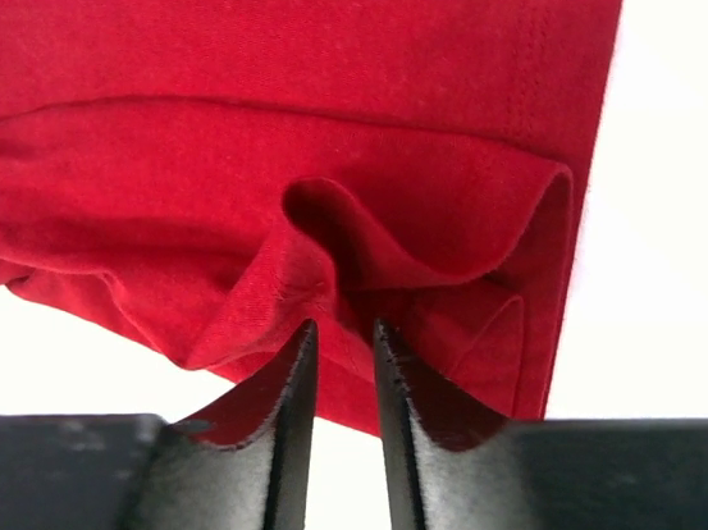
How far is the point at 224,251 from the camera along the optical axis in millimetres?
189

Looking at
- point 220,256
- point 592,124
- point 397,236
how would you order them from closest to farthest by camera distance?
point 592,124
point 397,236
point 220,256

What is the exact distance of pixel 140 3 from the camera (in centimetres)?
17.9

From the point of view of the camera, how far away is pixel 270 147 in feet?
0.566

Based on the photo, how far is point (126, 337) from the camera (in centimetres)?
25.1

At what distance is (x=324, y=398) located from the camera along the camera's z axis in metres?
0.203

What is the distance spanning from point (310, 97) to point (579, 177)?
0.088 meters

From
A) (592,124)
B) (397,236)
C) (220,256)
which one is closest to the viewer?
(592,124)

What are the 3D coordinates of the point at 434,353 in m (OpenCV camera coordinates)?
(0.026, 0.029, 0.164)

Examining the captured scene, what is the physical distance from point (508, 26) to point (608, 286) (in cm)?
8.1

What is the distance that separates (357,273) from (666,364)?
0.327 ft

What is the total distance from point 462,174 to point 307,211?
48mm

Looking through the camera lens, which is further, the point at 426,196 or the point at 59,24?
the point at 59,24

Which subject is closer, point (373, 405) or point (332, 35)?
point (332, 35)

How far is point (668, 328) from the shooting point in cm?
15.1

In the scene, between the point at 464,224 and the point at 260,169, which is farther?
the point at 260,169

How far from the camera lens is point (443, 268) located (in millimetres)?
150

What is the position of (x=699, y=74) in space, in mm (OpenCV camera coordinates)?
(86, -47, 123)

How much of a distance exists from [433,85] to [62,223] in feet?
0.534

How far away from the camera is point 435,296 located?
0.533ft

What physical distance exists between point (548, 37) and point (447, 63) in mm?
28

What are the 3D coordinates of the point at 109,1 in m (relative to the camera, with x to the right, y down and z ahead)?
(-0.091, -0.098, 0.184)

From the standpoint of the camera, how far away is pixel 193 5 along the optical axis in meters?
0.171
